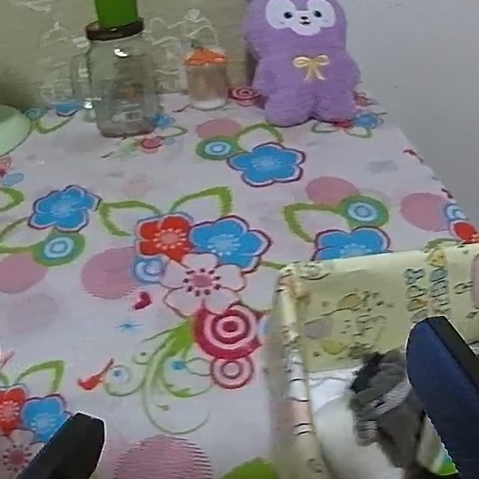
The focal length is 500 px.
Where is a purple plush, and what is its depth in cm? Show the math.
Position in the image: (307, 73)
Endpoints: (254, 56), (345, 39)
Apparent size = √((345 − 254)² + (56 − 39)²) = 93 px
Physical size ≈ 12.1 cm
Depth = focal length × physical size / apparent size = 500 × 12.1 / 93 = 65.1 cm
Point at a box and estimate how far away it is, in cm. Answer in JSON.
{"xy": [338, 312], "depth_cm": 26.9}
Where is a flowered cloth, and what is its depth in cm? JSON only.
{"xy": [121, 268], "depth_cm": 41.8}
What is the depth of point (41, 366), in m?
0.330
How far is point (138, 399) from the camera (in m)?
0.305
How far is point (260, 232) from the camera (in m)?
0.447
